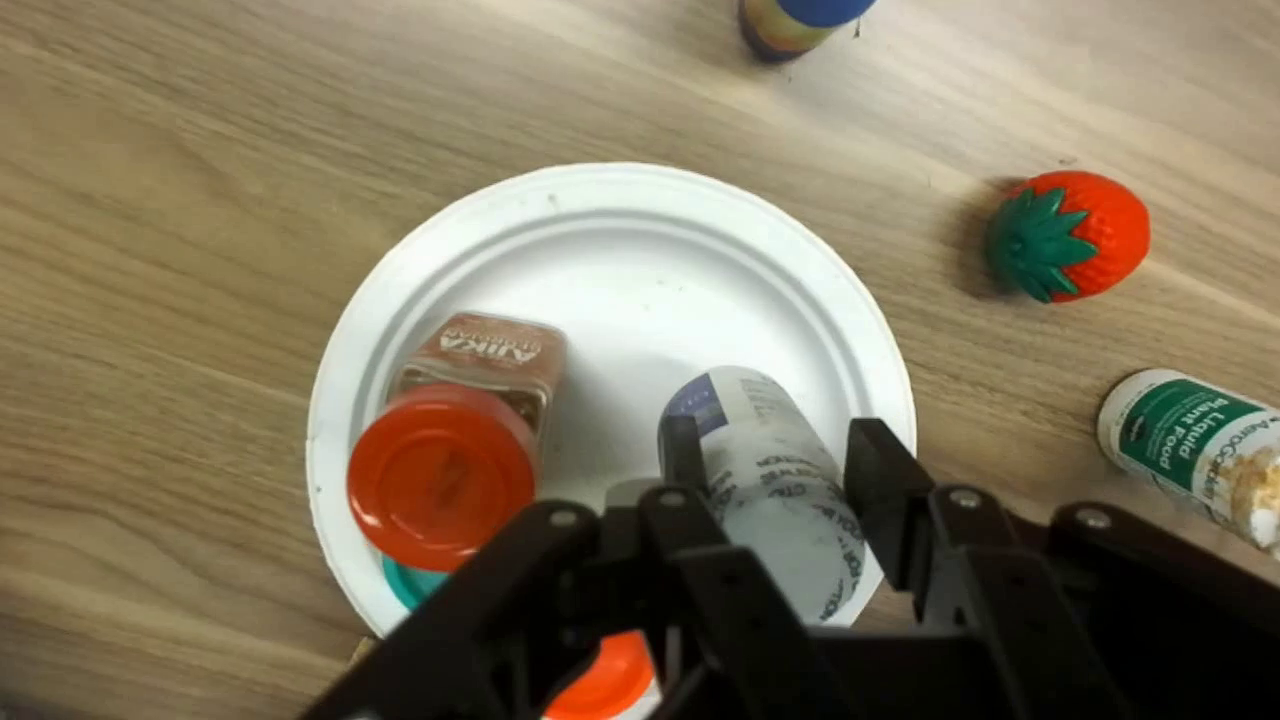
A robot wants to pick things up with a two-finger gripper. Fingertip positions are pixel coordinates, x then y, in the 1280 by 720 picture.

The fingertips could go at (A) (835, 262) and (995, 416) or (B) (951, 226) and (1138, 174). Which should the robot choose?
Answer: B

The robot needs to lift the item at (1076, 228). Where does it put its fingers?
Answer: [[1019, 325], [1069, 137]]

